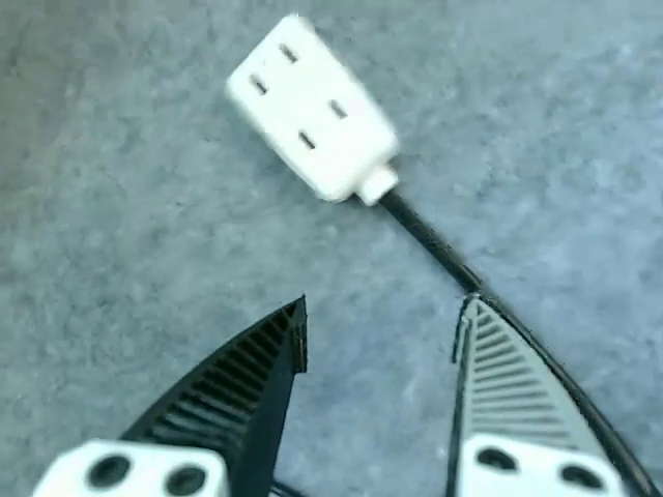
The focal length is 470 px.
How far away does the white outlet socket sit from the point where this was shot? Answer: 13.5cm
Could you tell me the width of the white outlet socket? Answer: 3.1cm
